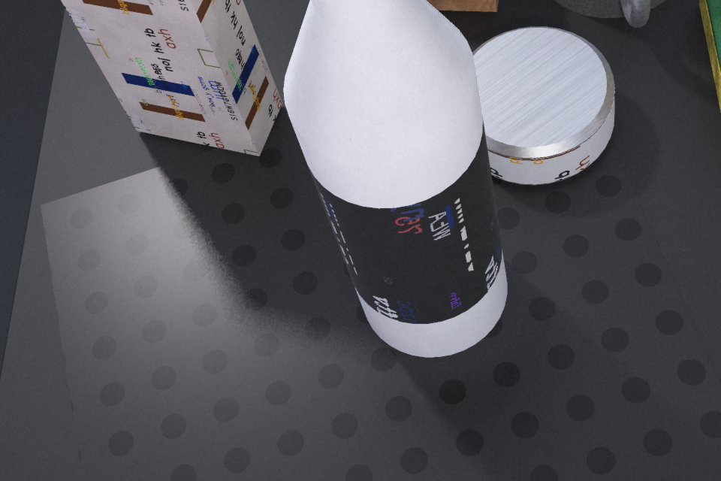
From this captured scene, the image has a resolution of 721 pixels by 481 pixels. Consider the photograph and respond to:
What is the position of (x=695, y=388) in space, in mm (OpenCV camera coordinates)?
(161, 71, 598)

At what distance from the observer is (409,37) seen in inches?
17.53

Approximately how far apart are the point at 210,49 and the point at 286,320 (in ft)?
0.478

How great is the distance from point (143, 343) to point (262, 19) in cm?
22.0

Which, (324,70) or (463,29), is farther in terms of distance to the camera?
(463,29)

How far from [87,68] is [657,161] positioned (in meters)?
0.346

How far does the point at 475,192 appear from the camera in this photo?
523 mm

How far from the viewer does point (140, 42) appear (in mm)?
638

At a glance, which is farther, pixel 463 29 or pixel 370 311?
pixel 463 29

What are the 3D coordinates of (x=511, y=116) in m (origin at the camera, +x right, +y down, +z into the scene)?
(0.079, -0.064, 0.649)

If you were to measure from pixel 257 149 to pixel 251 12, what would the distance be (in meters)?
0.108

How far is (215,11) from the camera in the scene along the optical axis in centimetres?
61.5

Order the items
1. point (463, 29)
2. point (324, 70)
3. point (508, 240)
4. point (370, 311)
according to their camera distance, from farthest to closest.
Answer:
point (463, 29) → point (508, 240) → point (370, 311) → point (324, 70)

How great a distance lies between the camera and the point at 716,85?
673 mm

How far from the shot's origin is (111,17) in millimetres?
626

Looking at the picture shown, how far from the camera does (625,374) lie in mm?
607

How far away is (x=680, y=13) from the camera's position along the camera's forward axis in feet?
2.320

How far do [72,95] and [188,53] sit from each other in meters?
0.151

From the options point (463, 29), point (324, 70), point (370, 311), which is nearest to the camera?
point (324, 70)

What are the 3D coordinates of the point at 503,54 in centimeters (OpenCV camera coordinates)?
(7.7, -10.0, 66.9)

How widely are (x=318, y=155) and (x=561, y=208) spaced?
0.701 feet

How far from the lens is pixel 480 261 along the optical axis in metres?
0.568

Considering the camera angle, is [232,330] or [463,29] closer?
[232,330]
